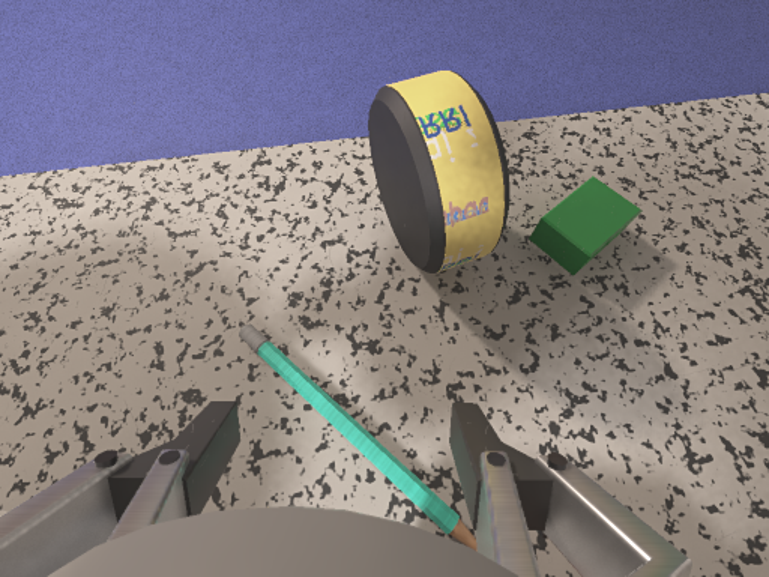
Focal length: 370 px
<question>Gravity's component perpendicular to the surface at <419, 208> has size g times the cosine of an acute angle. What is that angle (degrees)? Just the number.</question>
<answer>89</answer>
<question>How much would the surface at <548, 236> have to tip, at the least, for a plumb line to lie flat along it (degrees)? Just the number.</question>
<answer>1</answer>
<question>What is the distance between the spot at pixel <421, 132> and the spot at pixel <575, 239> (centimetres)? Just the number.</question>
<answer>10.2</answer>
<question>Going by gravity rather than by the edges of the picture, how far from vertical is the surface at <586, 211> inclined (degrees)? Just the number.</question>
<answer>90</answer>
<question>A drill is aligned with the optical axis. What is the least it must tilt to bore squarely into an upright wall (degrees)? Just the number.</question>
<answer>64</answer>
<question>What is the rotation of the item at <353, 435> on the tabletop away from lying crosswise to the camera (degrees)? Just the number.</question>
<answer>40</answer>
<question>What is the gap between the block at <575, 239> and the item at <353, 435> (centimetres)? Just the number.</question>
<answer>12.9</answer>
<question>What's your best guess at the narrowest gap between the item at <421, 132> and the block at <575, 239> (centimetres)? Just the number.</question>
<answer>3.5</answer>
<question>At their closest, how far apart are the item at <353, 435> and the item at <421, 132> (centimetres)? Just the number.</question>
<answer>7.3</answer>
